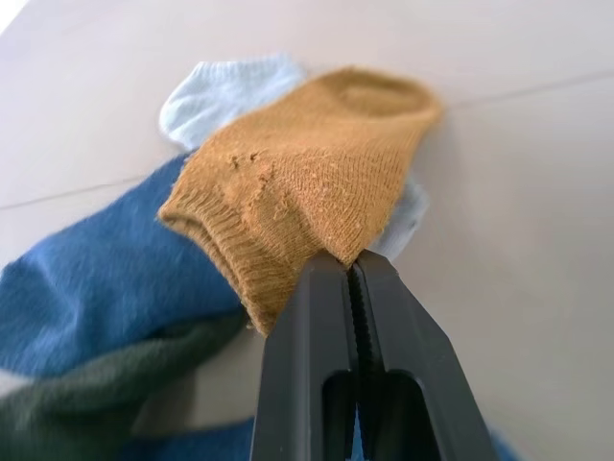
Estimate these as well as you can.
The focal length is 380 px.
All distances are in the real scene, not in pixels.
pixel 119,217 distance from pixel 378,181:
0.11m
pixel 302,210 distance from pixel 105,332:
0.08m
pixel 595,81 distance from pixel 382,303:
0.20m
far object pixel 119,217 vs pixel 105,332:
pixel 119,217
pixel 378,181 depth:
0.11m
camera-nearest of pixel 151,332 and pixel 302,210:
pixel 302,210
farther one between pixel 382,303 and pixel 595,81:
pixel 595,81
